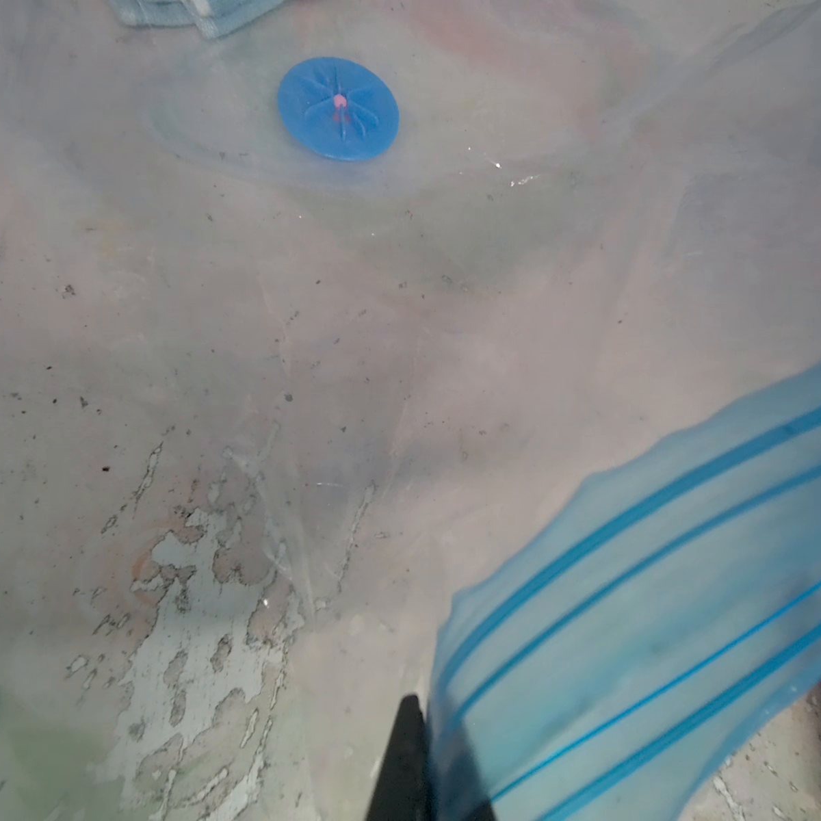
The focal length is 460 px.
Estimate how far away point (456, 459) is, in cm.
19.7
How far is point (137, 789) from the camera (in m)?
0.16
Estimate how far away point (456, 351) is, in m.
0.20
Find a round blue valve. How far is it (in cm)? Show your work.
Position in the image: (339, 109)
Endpoints: (282, 81), (395, 137)
Apparent size = sqrt((395 - 282)^2 + (137 - 81)^2) = 126 px
True size ≈ 5.5 cm
Distance from the camera = focal length * true size / apparent size = 460 * 5.5 / 126 = 20.1 cm
